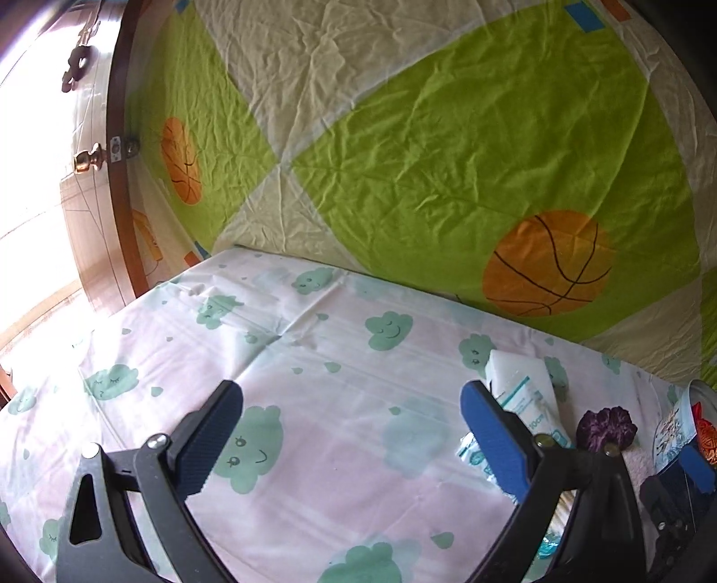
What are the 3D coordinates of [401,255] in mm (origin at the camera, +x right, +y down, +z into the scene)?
(56, -56, 295)

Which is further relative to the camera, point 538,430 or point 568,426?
point 568,426

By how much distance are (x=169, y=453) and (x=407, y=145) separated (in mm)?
274

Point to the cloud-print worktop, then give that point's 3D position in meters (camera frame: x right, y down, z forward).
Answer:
(314,359), at (-0.031, 0.045, 0.229)

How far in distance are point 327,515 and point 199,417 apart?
0.330ft

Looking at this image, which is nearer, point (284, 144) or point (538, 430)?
point (538, 430)

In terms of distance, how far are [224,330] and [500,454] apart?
24.8 cm

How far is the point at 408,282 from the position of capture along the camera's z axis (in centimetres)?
32.4

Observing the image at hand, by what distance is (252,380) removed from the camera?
201mm

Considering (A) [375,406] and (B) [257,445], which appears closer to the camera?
(B) [257,445]

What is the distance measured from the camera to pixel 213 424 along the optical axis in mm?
84

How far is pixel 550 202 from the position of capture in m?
0.188

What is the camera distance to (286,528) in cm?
11.3

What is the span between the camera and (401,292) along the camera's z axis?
32.8cm

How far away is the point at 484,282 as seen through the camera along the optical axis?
0.895 feet

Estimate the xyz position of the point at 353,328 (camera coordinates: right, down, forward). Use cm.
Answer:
(0.3, 2.2, 27.0)

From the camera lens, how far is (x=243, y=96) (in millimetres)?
247

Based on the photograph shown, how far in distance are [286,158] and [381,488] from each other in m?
0.326
